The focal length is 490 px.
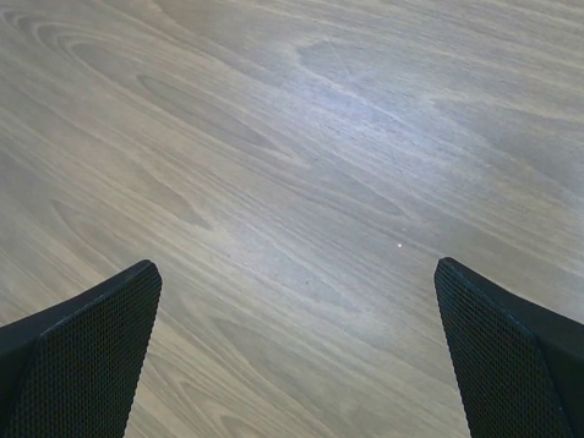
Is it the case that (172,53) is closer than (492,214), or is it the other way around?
(492,214)

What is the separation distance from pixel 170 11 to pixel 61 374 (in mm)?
358

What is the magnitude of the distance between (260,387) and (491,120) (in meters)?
0.245

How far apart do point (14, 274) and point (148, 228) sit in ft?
0.617

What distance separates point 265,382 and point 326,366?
0.053 metres

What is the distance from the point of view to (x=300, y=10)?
0.336m

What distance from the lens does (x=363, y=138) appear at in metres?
0.318

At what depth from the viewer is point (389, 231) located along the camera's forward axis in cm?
31.1

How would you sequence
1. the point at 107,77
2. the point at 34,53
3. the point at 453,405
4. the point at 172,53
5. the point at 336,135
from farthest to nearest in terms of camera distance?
the point at 34,53 → the point at 107,77 → the point at 172,53 → the point at 336,135 → the point at 453,405

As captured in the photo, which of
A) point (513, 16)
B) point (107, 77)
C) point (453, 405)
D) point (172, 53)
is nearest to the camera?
point (513, 16)

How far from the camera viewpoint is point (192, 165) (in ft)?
1.261

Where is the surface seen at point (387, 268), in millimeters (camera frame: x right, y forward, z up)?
(62, 312, -32)

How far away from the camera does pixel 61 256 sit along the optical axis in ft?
1.513

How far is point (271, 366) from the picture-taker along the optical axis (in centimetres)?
35.6

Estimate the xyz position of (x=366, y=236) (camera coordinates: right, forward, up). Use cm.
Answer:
(4.9, 31.8, -1.2)

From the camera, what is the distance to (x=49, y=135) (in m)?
0.465

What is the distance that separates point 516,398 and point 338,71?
0.269 m

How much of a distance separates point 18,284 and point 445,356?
41.6cm

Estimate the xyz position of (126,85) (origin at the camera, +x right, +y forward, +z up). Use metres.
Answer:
(-0.140, 0.414, 0.114)

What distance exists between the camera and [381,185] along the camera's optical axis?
1.025 feet

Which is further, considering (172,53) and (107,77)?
(107,77)

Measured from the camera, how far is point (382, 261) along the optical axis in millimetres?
314

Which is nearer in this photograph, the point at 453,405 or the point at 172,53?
the point at 453,405
